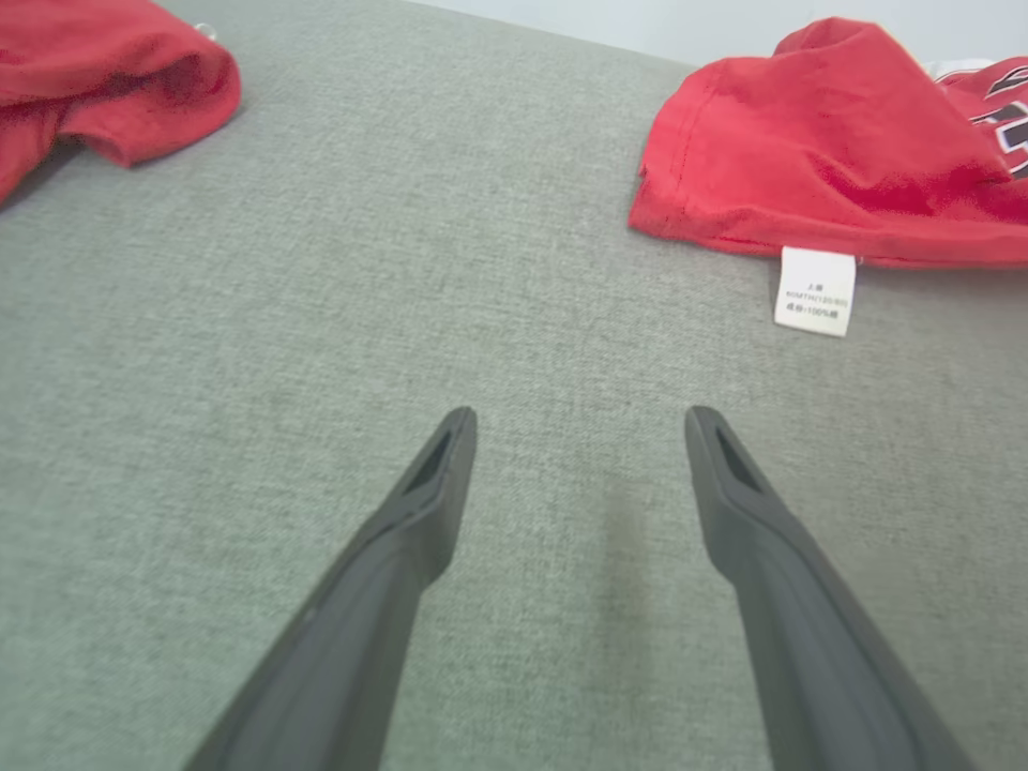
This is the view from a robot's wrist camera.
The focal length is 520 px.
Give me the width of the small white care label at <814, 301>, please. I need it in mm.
~29 mm.
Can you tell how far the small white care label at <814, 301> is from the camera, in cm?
~19 cm.
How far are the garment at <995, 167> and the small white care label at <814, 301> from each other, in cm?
~11 cm.
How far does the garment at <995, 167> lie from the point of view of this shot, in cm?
~21 cm.
